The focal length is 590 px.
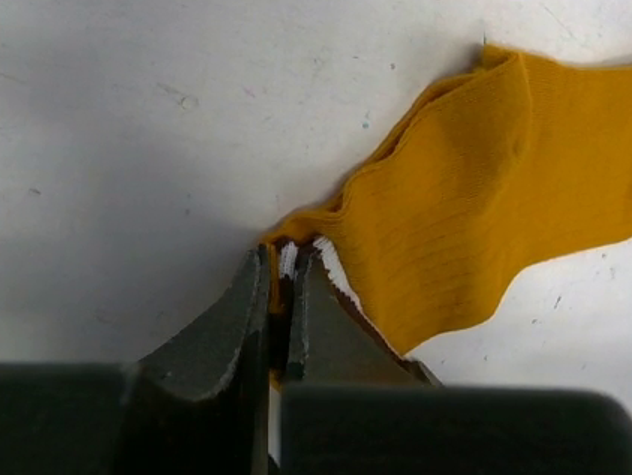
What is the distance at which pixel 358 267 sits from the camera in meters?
0.171

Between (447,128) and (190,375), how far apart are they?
0.117 meters

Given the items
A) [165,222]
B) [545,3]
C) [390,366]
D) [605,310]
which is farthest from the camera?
[605,310]

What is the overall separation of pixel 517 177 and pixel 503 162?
2.8 centimetres

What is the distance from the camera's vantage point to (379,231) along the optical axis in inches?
6.79

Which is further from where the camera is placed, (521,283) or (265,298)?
(521,283)

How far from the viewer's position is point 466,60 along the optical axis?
17.0 centimetres

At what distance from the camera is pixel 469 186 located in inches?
6.98

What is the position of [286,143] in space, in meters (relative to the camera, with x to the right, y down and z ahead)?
(-0.007, -0.024, 0.147)

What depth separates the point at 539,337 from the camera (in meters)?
0.277

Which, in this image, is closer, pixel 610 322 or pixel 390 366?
pixel 390 366

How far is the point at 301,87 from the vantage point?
0.142 metres

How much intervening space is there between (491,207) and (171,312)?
0.334 feet

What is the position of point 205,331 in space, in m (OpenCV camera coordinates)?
(-0.017, 0.015, 0.094)

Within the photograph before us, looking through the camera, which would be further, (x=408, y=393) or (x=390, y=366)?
(x=390, y=366)

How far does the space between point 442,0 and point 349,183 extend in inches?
2.19

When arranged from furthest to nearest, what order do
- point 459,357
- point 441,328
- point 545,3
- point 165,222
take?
1. point 459,357
2. point 441,328
3. point 545,3
4. point 165,222

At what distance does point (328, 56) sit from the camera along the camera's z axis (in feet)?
0.467

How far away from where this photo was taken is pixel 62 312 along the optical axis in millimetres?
133

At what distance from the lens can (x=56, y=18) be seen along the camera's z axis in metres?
0.105

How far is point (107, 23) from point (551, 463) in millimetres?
109

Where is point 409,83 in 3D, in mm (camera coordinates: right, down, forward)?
(26, -43, 161)

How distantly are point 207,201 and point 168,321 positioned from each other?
0.034 metres
